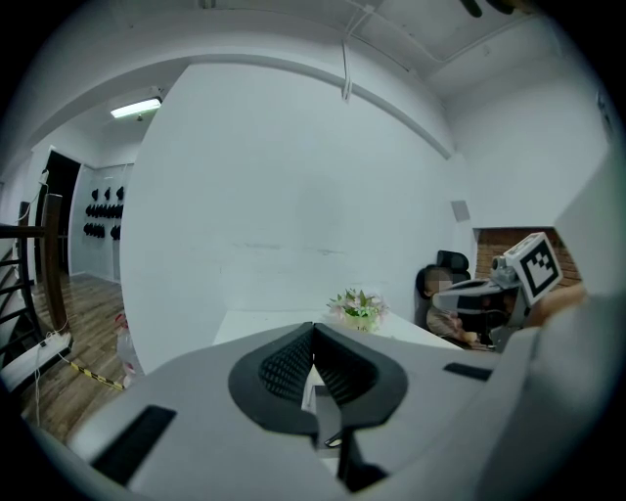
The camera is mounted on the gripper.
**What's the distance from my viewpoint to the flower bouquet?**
17.8 inches

